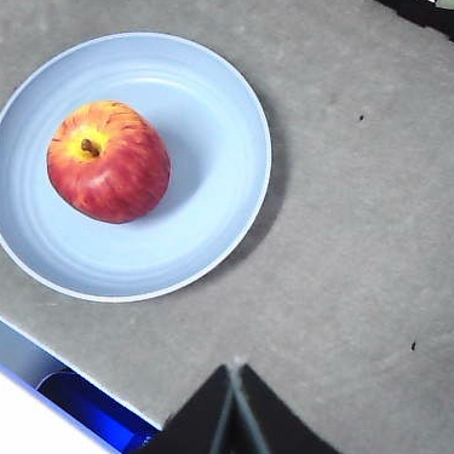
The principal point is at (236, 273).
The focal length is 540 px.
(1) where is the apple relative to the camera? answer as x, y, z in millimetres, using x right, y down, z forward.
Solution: -76, -69, 323
